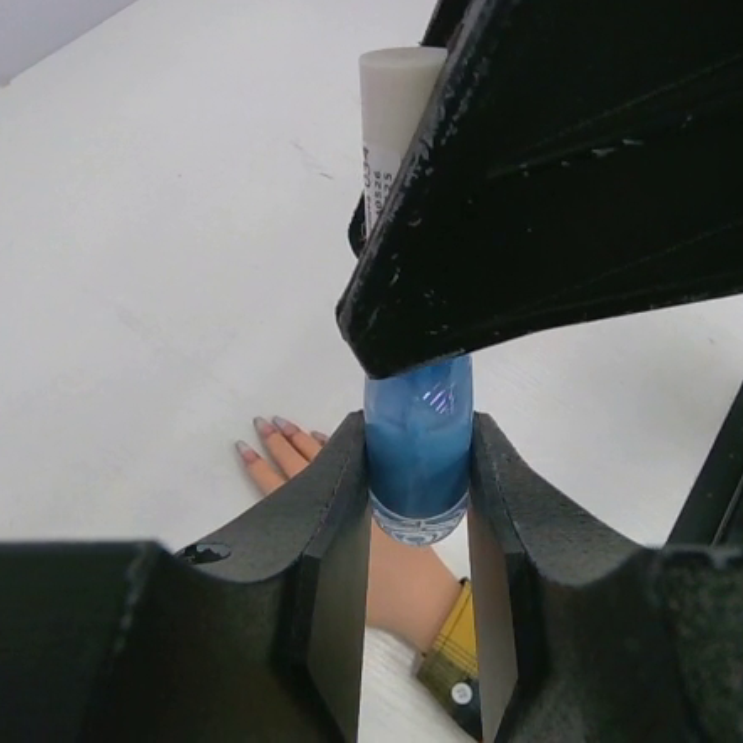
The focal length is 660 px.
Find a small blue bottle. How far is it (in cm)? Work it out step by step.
Location: (419, 411)
Edge pixels: (367, 451), (469, 451)
Size in the image = 469 - 367 = 102 px
Physical size ≈ 1.8 cm
Distance from the camera = focal length * physical size / size in the image = 660 * 1.8 / 102 = 11.6 cm
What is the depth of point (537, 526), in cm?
8.5
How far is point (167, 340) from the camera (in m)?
0.512
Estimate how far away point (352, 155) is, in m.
0.620
